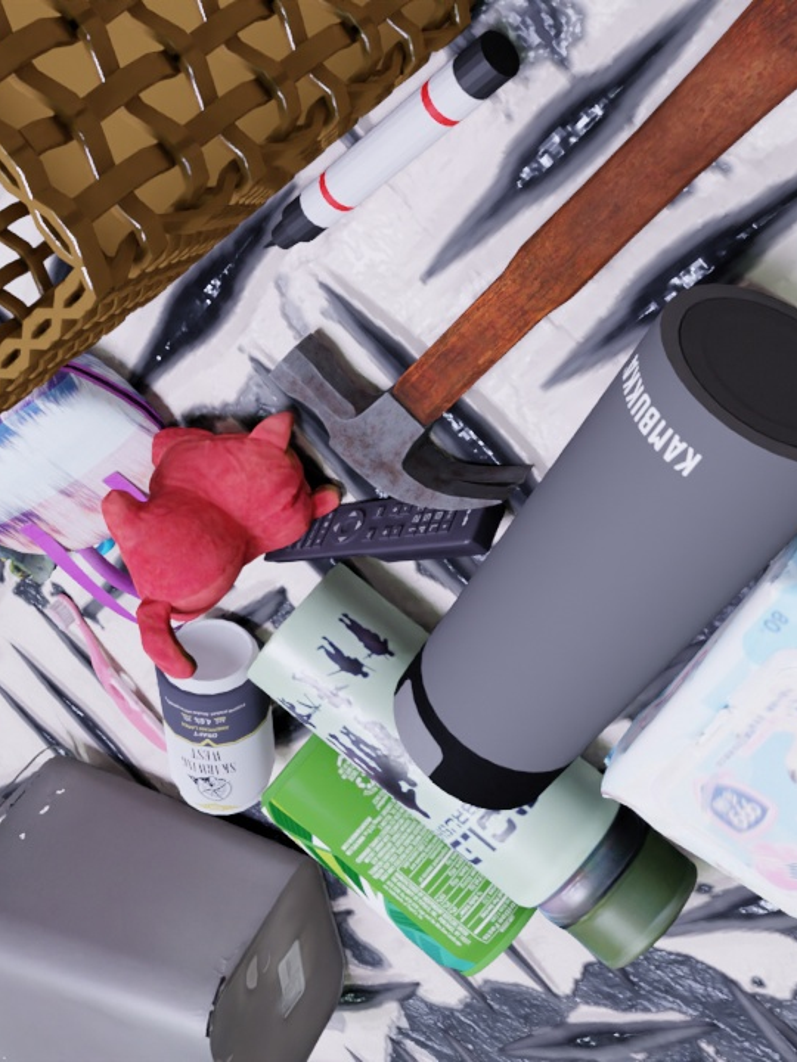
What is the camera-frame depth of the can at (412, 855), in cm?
73.2
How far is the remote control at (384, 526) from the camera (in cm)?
64.4
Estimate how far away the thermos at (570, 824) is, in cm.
67.1
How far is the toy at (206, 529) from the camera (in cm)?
64.8
